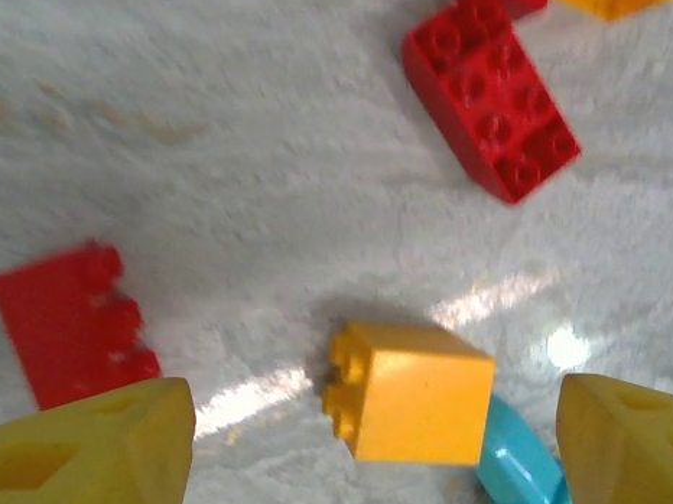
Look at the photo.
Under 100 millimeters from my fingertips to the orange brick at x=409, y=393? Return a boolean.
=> True
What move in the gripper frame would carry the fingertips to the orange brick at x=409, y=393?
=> Right 10 millimeters, down 46 millimeters, forward 50 millimeters
